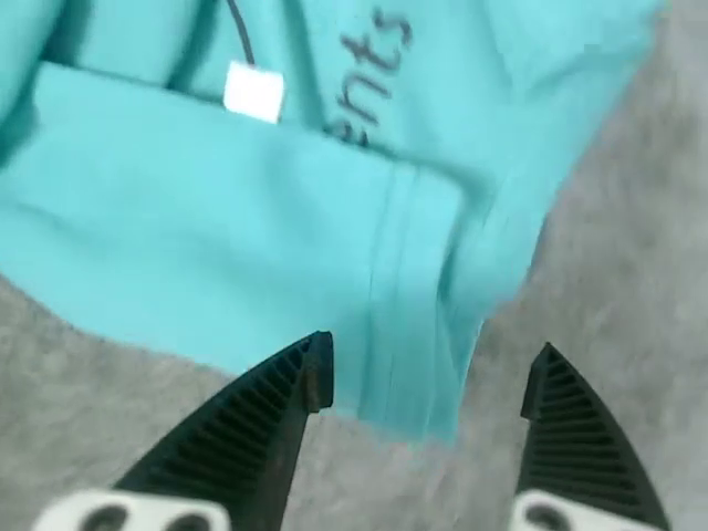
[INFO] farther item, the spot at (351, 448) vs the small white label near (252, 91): The spot at (351, 448).
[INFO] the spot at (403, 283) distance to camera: 150 mm.
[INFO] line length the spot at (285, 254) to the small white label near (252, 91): 46 mm.
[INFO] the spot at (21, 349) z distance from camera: 158 mm.
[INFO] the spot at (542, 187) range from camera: 153 mm.
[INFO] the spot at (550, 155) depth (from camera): 151 mm.
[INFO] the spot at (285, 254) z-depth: 146 mm.
